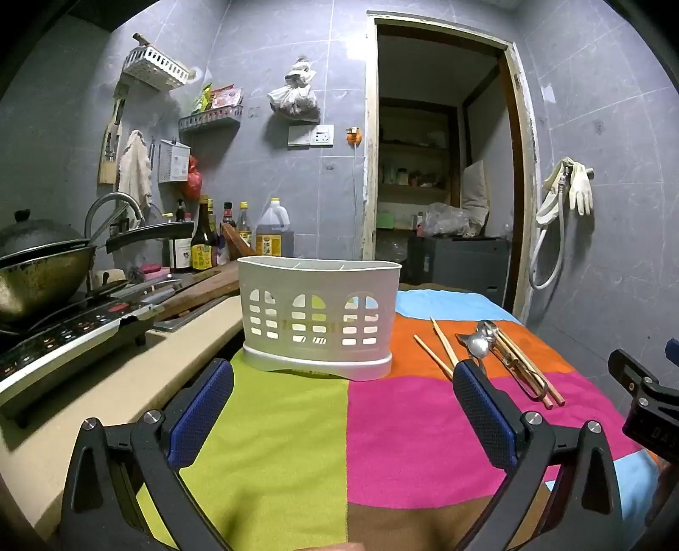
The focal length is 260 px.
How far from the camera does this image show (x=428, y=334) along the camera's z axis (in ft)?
1.31

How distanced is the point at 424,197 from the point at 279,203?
1634 millimetres

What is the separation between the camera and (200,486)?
0.12 metres

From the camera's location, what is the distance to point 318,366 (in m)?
0.28

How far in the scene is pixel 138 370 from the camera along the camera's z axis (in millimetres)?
233

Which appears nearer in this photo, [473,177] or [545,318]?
[545,318]

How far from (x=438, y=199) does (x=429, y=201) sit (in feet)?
0.28

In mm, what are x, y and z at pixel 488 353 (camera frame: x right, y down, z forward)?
(219, 99, 333)

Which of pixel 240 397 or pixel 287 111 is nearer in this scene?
pixel 240 397

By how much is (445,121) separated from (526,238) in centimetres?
163.4

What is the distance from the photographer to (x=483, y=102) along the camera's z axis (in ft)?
4.41

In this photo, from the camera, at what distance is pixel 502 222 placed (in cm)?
136.1

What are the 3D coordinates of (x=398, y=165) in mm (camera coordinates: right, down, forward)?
(501, -1051, 2058)

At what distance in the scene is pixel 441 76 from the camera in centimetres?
141.0

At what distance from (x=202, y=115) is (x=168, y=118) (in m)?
0.14

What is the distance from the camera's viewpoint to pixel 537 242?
2.555ft

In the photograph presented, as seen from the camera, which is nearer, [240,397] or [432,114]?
[240,397]
